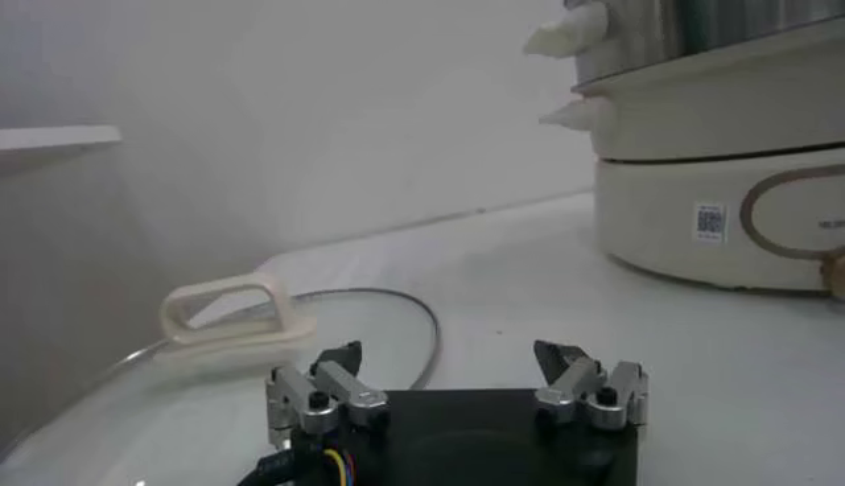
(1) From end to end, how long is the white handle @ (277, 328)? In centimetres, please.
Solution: Approximately 8.7 cm.
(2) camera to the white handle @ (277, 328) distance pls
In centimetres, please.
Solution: About 29.1 cm from the camera.
